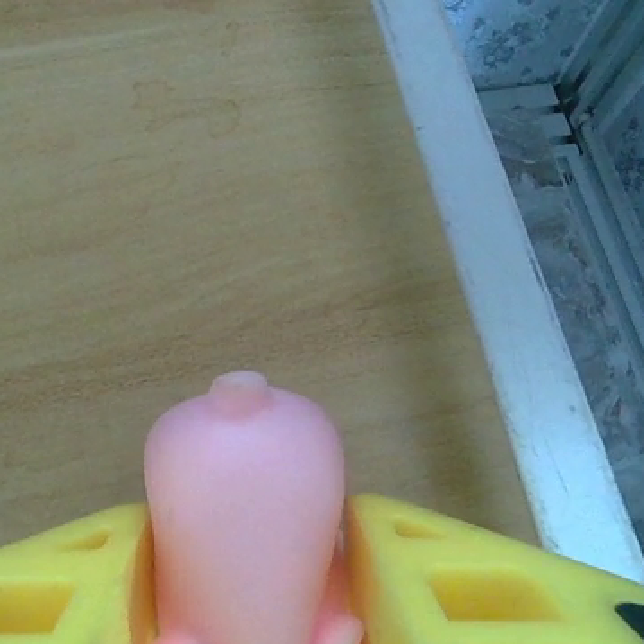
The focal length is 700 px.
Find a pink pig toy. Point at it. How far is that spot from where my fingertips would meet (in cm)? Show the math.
Where the fingertips would meet: at (250, 531), depth ≈ 9.3 cm
Pink pig toy: at (243, 458), depth ≈ 8.3 cm
Forward = object depth - fingertip depth = 8.3 - 9.3 = -1.0 cm
Right of the fingertips ≈ -0.1 cm
Down from the fingertips ≈ -1.3 cm
Distance = √(forward² + right² + down²) = √((-1.0)² + (-0.1)² + (-1.3)²) = 1.6 cm
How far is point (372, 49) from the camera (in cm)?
14.9
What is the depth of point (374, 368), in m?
0.121
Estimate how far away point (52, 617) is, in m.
0.073
